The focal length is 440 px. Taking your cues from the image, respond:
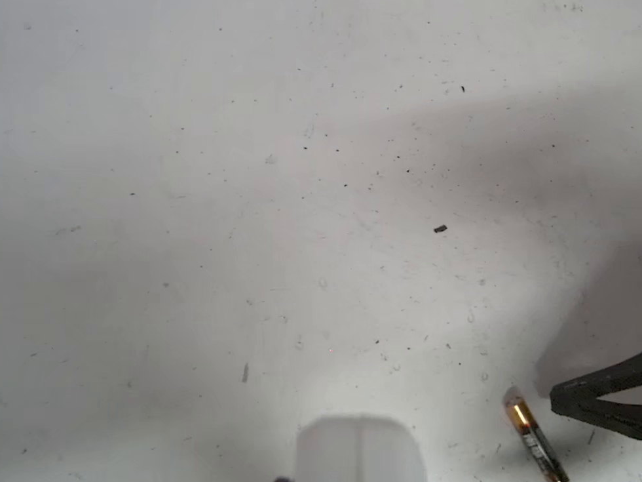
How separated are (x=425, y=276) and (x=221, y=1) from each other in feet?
0.634

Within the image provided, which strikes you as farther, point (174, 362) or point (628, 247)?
point (628, 247)

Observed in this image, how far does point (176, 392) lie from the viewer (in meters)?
0.206

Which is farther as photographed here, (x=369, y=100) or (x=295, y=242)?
(x=369, y=100)

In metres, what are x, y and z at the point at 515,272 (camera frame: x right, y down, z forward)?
(0.114, 0.017, 0.253)

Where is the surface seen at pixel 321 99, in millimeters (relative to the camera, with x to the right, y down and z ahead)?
(1, -78, 261)

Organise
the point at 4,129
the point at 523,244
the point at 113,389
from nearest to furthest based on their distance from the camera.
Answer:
the point at 113,389 → the point at 4,129 → the point at 523,244

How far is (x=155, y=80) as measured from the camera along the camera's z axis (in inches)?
9.72

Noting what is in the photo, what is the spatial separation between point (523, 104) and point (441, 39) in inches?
2.63

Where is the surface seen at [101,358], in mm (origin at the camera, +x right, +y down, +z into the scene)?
(-100, 50, 204)

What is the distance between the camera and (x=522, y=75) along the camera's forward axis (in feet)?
0.964

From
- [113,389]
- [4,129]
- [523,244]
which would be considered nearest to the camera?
[113,389]

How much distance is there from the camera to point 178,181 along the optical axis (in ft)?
0.765

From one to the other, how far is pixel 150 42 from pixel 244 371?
0.177 meters

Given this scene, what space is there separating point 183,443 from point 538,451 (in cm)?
17.8

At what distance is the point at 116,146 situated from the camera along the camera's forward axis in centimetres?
23.3

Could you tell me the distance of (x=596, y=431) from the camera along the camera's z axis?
235mm

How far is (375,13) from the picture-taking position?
0.940 feet

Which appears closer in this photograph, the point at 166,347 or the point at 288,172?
the point at 166,347

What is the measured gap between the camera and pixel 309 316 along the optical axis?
226mm

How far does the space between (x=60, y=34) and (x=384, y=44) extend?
18.5cm

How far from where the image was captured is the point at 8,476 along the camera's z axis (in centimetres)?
18.7
